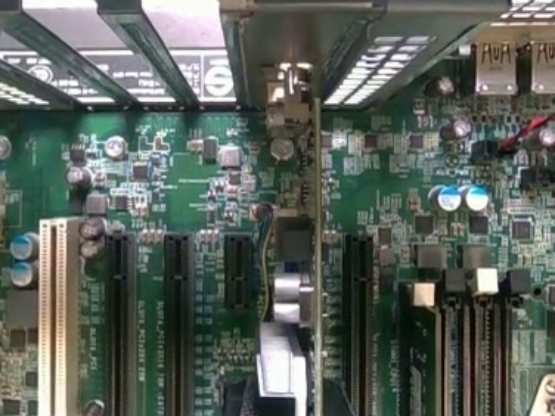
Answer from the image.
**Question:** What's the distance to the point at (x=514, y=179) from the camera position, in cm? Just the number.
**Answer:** 20.8

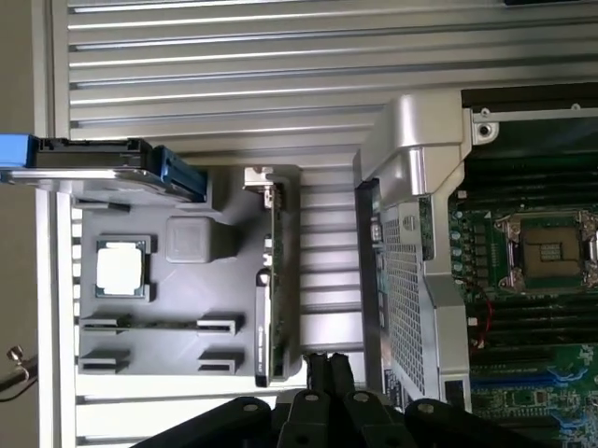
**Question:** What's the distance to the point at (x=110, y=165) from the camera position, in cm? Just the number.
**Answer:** 21.7

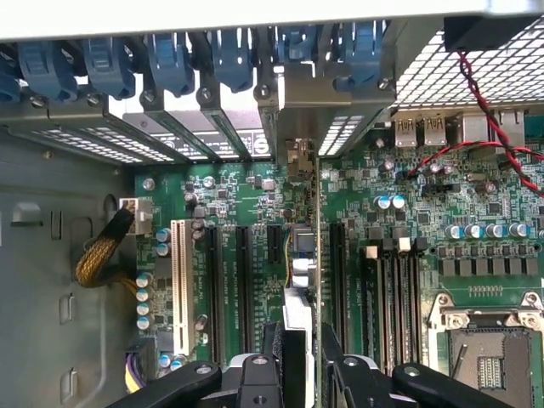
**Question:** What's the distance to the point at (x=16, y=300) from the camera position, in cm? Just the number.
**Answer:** 13.8

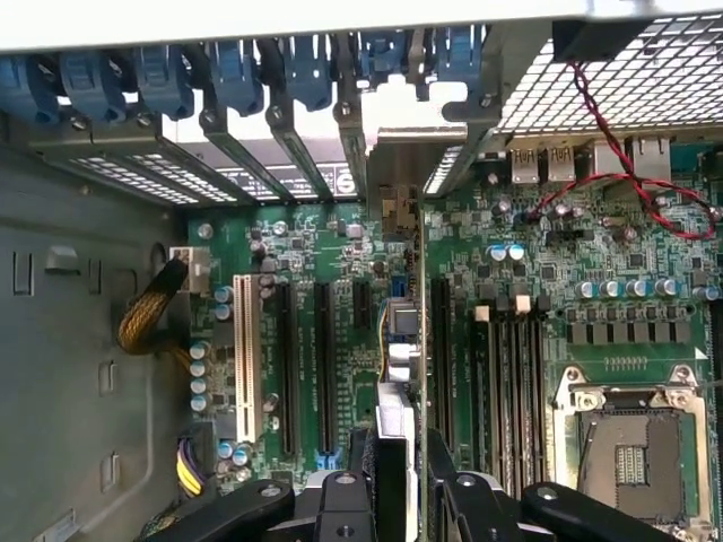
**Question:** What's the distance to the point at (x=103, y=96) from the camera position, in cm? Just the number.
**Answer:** 12.2

